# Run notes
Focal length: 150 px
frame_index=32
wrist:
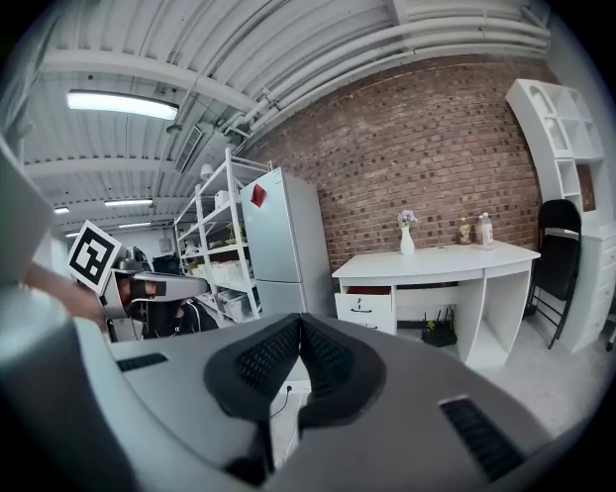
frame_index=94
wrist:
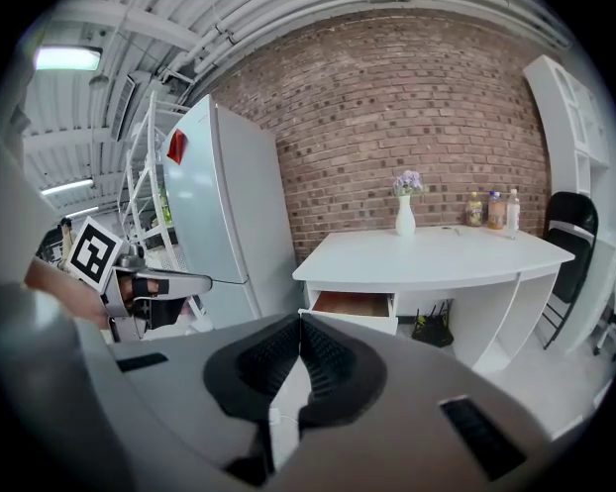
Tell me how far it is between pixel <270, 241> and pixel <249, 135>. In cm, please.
59.3 cm
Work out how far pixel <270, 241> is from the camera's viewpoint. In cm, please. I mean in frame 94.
83.0 cm
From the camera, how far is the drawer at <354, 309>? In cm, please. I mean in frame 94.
55.7 cm
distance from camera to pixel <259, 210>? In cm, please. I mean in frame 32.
115.0 cm
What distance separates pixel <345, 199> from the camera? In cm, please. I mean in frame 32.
138.2 cm
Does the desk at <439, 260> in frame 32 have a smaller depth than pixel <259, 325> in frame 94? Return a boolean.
False
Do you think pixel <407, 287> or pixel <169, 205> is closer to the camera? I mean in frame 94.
Pixel <407, 287>
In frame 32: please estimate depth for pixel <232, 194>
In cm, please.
127.7 cm
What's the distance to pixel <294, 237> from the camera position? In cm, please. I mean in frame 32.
105.0 cm
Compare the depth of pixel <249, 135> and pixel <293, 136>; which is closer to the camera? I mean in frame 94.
Pixel <249, 135>
